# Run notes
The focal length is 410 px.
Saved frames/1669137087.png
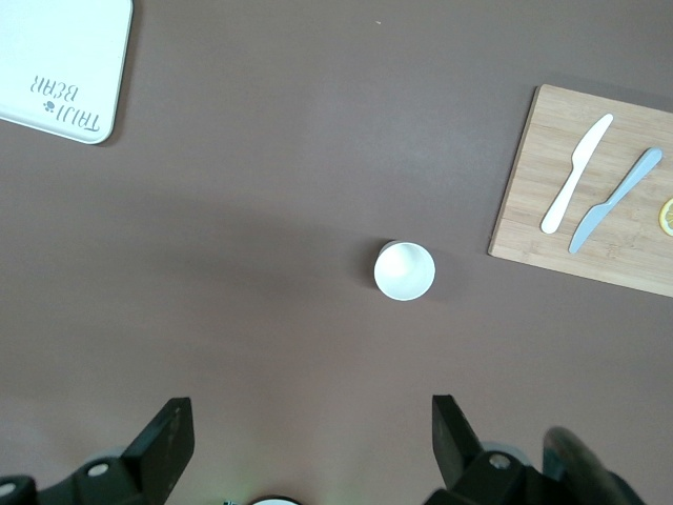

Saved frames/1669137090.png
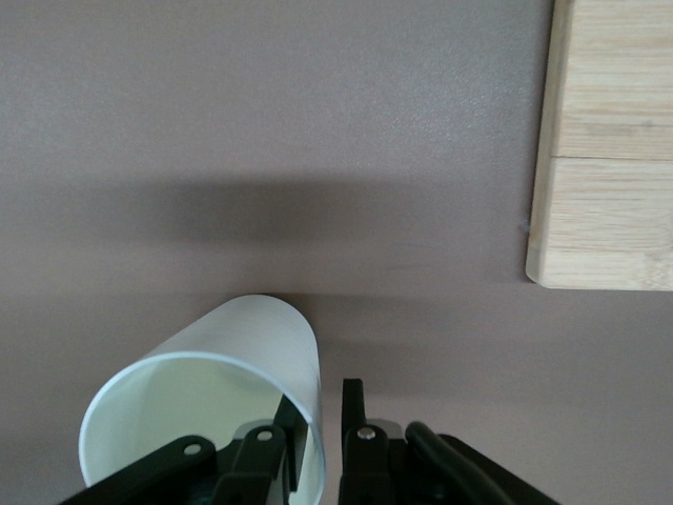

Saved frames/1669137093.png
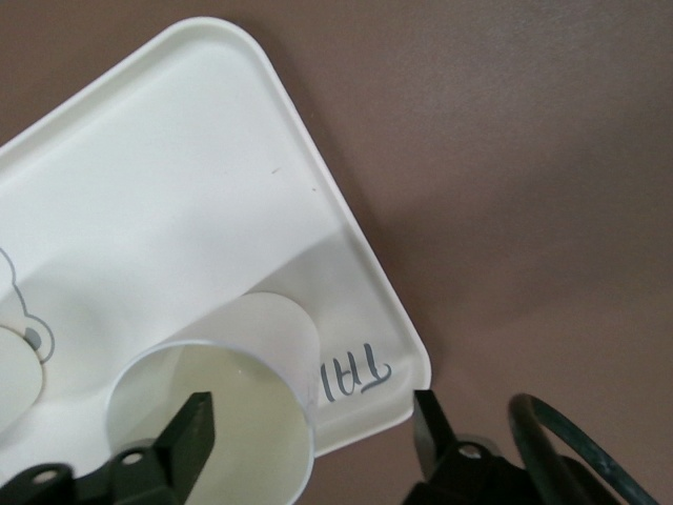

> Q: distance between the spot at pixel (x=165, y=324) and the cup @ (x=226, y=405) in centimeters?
6.1 cm.
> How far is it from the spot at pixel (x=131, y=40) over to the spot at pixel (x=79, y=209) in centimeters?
9.1 cm.
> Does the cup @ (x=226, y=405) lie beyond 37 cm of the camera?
No.
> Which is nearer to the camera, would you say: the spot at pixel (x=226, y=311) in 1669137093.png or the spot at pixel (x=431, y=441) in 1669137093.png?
The spot at pixel (x=431, y=441) in 1669137093.png.
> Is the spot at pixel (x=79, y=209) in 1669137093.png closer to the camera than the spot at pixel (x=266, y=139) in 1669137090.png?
No.
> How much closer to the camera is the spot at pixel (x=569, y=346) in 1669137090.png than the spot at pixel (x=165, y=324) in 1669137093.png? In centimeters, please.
3.1 cm.
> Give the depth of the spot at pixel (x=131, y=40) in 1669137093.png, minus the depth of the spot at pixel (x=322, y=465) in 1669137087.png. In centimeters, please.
-47.4 cm.
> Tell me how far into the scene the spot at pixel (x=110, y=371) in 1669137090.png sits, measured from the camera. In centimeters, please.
20.5 cm.
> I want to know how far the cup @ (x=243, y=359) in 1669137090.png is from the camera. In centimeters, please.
12.0 cm.
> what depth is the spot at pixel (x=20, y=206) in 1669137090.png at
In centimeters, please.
18.6 cm.
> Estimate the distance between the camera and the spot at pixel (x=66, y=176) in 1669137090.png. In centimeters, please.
18.3 cm.
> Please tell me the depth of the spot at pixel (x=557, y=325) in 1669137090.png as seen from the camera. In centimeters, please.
19.4 cm.
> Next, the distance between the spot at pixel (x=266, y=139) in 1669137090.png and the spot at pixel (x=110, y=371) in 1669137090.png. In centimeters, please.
14.1 cm.
